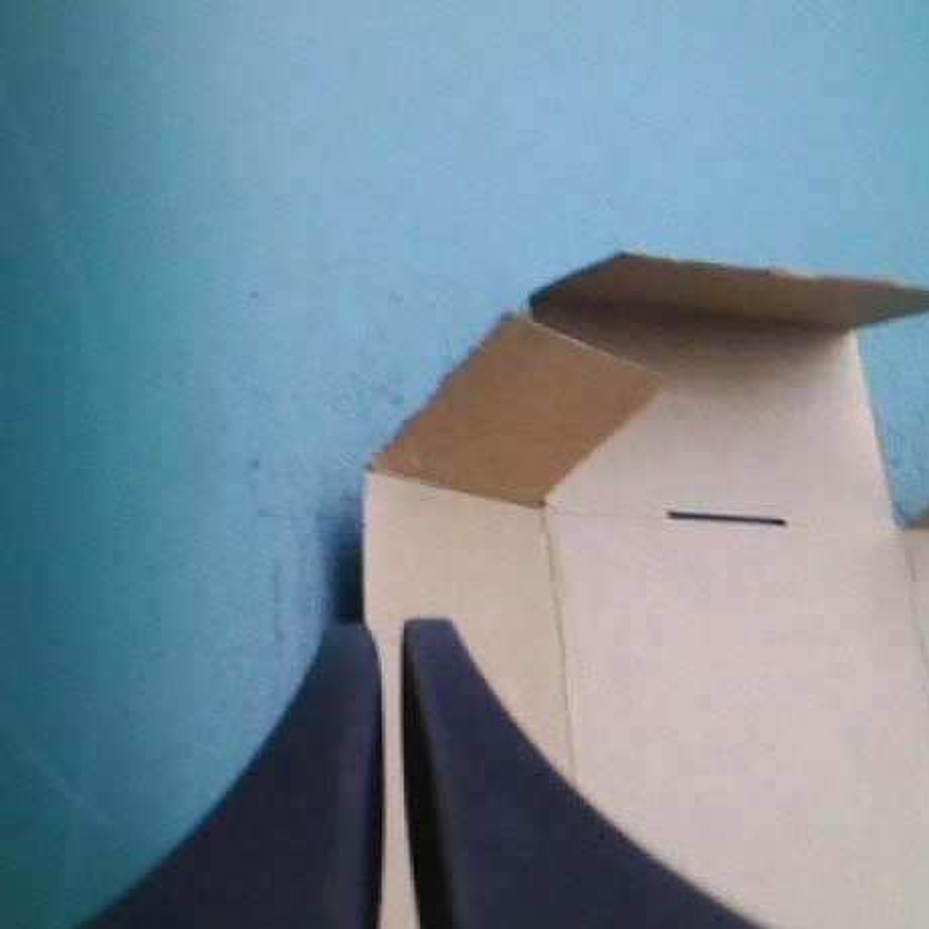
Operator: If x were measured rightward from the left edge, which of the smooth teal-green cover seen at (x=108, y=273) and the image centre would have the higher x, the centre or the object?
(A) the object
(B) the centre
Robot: B
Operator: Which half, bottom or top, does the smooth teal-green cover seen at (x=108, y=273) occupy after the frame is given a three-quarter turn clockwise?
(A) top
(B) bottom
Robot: B
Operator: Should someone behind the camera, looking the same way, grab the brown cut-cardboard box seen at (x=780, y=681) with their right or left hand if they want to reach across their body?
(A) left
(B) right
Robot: A
